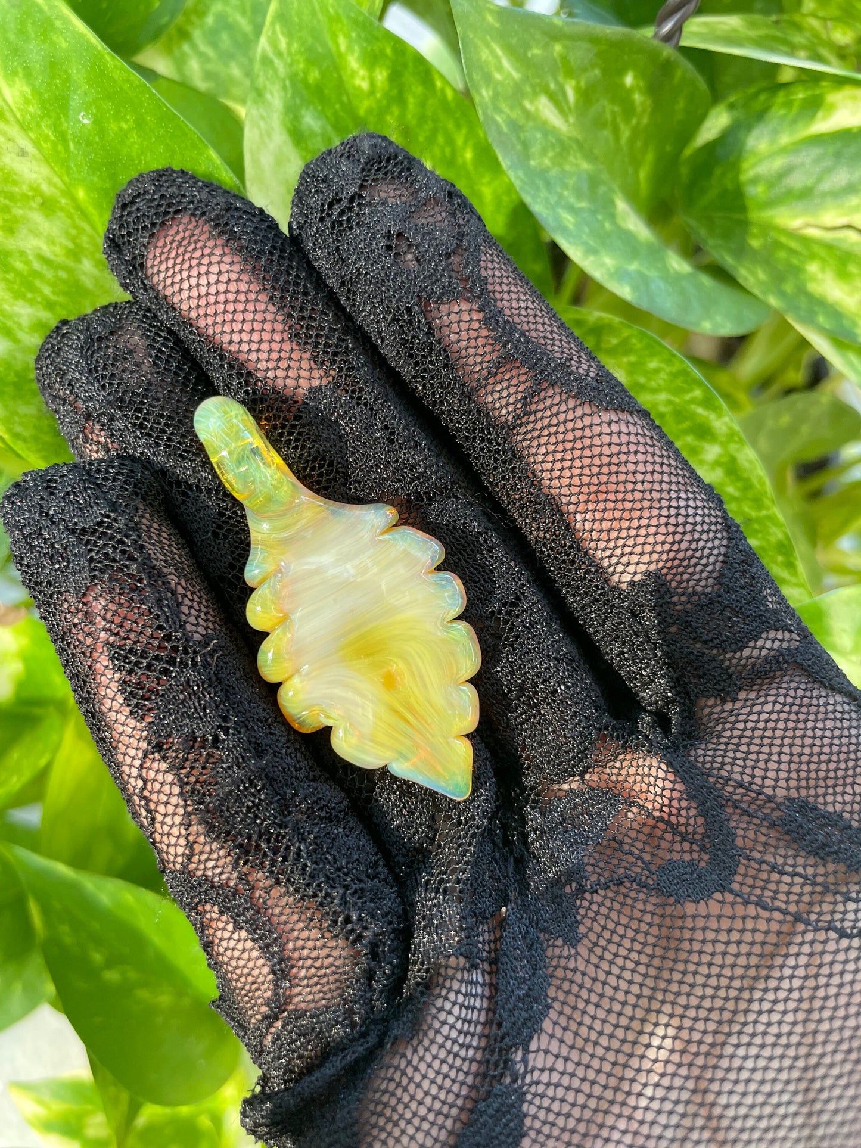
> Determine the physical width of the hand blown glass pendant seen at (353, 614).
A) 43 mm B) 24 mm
B)
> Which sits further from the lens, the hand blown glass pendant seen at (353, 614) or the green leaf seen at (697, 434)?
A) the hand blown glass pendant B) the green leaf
B)
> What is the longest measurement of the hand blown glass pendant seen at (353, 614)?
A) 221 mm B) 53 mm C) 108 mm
B)
